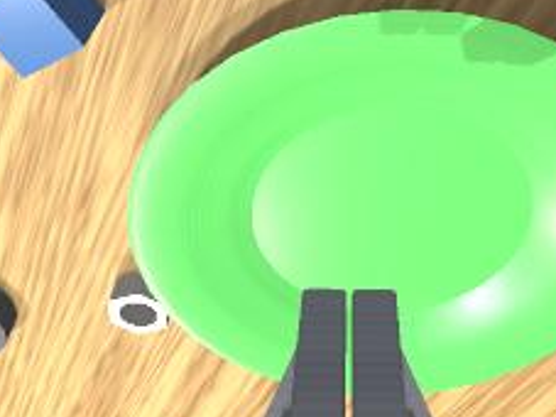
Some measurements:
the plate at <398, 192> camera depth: 19.8 cm
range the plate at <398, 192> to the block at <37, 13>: 10.8 cm
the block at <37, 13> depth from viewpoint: 15.2 cm
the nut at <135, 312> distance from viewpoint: 24.4 cm
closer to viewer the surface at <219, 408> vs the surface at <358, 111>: The surface at <358, 111>
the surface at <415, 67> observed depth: 16.0 cm
